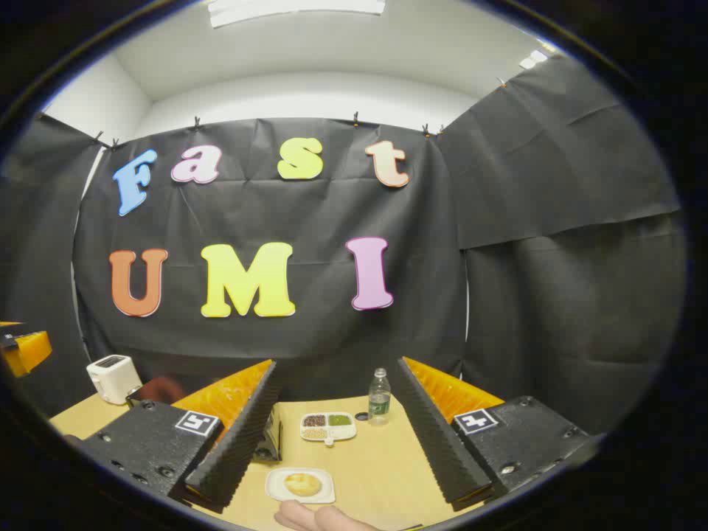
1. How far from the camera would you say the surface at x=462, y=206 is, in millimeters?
937 mm.
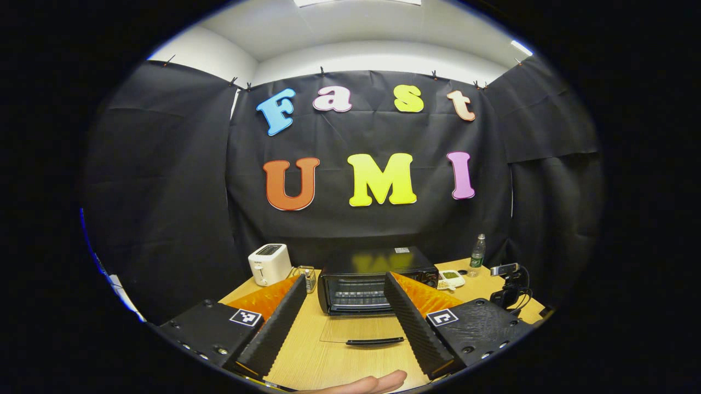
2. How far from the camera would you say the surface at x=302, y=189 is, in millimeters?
829 mm.
